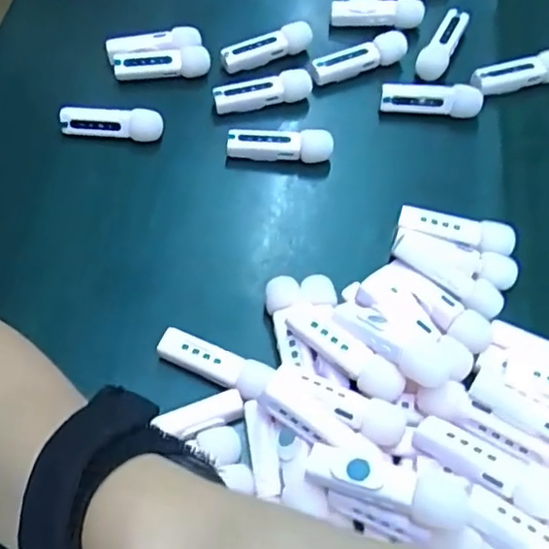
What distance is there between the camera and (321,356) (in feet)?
1.019

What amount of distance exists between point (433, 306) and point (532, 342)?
5.2 cm

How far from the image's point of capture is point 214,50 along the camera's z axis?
0.415m

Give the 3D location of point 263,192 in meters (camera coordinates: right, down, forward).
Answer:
(-0.008, -0.050, 0.379)

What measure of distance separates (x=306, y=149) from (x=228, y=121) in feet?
0.207

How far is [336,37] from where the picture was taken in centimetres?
45.2

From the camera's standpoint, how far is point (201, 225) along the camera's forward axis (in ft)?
1.226

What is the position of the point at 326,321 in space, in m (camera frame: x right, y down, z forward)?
(0.025, 0.023, 0.309)

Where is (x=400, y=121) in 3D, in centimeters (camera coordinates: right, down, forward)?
(8.1, -10.0, 41.2)

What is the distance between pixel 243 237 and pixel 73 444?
0.700ft

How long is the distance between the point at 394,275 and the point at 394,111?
134 mm

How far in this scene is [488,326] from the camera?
0.323 meters

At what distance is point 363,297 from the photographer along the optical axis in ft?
1.041

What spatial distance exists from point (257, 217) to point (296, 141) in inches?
2.15

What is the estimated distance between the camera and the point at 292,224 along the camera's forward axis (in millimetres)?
371

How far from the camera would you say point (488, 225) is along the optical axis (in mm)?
357

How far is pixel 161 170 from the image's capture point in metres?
0.392
